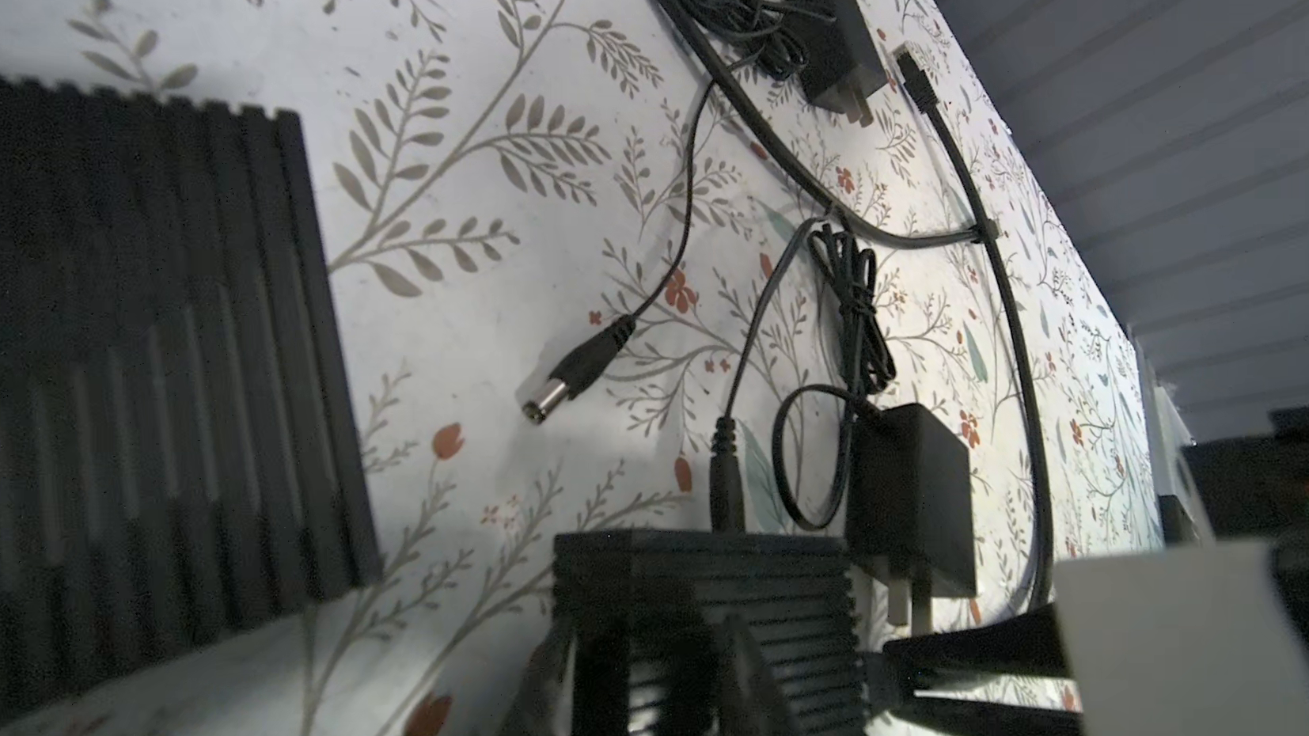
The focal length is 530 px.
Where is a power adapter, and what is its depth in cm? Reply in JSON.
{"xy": [908, 491], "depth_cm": 16.8}
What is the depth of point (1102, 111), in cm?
48.7
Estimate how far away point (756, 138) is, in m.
0.21
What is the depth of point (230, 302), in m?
0.07
